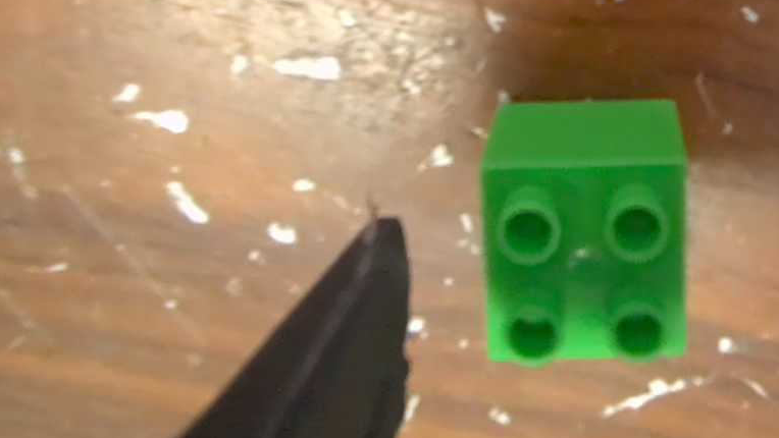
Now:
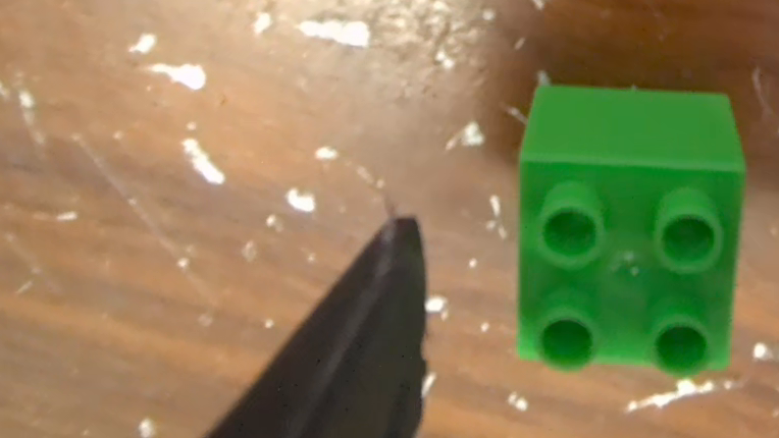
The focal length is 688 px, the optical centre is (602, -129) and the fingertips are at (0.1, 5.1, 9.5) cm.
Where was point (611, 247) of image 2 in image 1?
[567, 244]
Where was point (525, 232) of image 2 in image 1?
[489, 237]
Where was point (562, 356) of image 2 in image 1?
[529, 349]
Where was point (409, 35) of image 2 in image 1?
[377, 66]
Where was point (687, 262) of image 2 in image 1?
[638, 251]
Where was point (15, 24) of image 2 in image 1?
[5, 84]
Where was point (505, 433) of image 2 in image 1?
out of view
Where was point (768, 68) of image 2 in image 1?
[710, 72]
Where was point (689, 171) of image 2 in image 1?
[635, 167]
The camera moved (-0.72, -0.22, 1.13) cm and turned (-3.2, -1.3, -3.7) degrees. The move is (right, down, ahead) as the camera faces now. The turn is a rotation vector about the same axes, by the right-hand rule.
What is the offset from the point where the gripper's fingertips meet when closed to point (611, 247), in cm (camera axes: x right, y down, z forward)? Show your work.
Match in image 1: (567, 244)
Lens distortion: small
With the camera's turn undone = (567, 244) rotated by (3.2, 1.3, 3.7) degrees = (561, 193)
Parallax in y = 193 - 247 = -54 px
Pixels from centre = 193 - (-129) = 322 px
Depth = (focal length * move down - pixels from centre * move ahead) / parallax = (688 * (-0.22) - 322 * 1.13) / (-54) = (-151.36 - 363.86) / (-54) = -515.22 / (-54) = 9.5 cm
Right of the camera: about 0.1 cm
Down from the camera: about 4.9 cm
From the fingertips = (right, down, depth) - fingertips = (0.1, 4.9, 9.5) - (0.1, 5.1, 9.5) = (0.0, -0.2, 0.0) cm
Between the fingers? yes
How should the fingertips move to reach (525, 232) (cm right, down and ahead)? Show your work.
Match in image 1: (489, 237)
Lens distortion: small
With the camera's turn undone = (489, 237) rotated by (3.2, 1.3, 3.7) degrees = (486, 181)
Parallax in y = 181 - 232 = -51 px
Pixels from centre = 181 - (-129) = 310 px
Depth = (focal length * move down - pixels from centre * move ahead) / parallax = (688 * (-0.22) - 310 * 1.13) / (-51) = (-151.36 - 350.3) / (-51) = -501.66 / (-51) = 9.8 cm
Right of the camera: about -1.1 cm
Down from the camera: about 4.8 cm
From the fingertips = (right, down, depth) - fingertips = (-1.1, 4.8, 9.8) - (0.1, 5.1, 9.5) = (-1.2, -0.3, 0.3) cm
Between the fingers? yes
